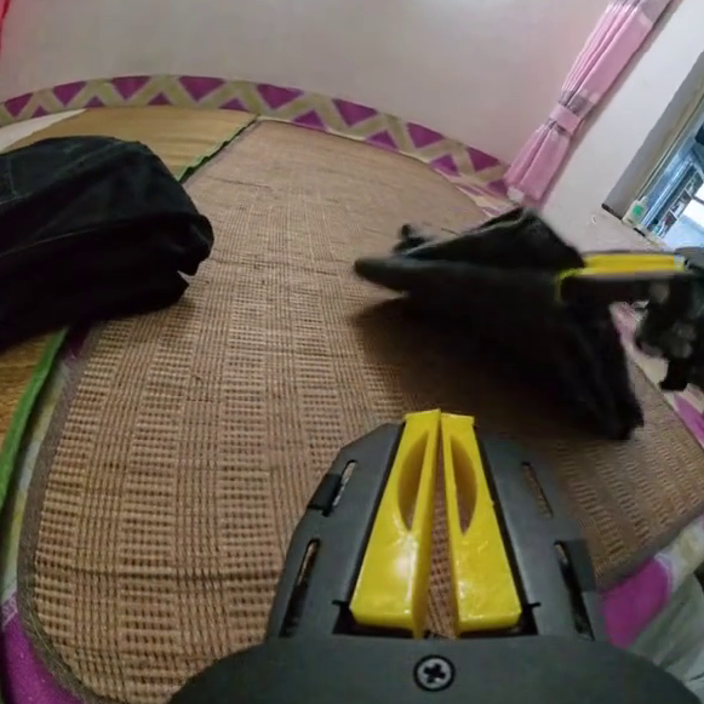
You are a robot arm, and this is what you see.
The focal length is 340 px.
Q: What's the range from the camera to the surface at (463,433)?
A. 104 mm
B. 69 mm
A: A. 104 mm
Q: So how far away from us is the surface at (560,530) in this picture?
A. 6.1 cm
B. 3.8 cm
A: A. 6.1 cm
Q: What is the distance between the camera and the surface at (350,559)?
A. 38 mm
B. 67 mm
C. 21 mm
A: B. 67 mm
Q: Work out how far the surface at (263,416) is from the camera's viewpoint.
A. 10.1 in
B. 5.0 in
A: A. 10.1 in
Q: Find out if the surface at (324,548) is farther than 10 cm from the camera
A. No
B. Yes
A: A. No
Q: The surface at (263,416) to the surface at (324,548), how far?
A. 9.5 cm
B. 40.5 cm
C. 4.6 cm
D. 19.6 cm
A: D. 19.6 cm
